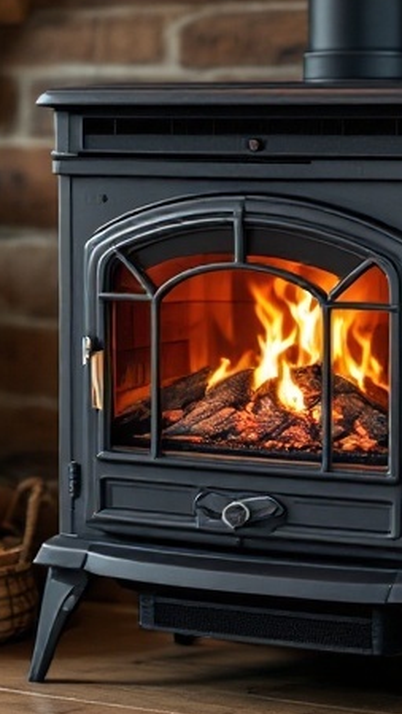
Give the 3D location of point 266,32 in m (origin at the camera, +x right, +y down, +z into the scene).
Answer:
(0.12, -0.59, 3.51)

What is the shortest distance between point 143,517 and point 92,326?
31cm

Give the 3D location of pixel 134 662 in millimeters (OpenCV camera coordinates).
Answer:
(-111, 506, 3292)

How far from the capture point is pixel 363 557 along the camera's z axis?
291 centimetres

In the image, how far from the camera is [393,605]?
9.41 feet

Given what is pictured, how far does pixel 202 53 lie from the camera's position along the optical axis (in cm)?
357

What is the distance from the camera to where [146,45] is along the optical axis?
3622 mm

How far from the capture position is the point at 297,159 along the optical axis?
291 cm

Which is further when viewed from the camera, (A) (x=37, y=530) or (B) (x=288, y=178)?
(A) (x=37, y=530)

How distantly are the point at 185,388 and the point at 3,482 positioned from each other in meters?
0.79

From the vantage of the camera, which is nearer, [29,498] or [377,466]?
[377,466]

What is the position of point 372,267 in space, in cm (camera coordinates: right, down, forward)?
(26, -13, 290)

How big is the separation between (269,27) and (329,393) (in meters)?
0.90

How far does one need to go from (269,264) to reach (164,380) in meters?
0.29

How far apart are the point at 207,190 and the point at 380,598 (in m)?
0.67

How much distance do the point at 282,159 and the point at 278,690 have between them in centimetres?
84

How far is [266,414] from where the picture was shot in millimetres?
3033

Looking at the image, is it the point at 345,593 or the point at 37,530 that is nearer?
the point at 345,593

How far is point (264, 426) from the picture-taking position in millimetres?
3019

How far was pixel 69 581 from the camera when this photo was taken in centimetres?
313

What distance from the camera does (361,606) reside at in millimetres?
2938
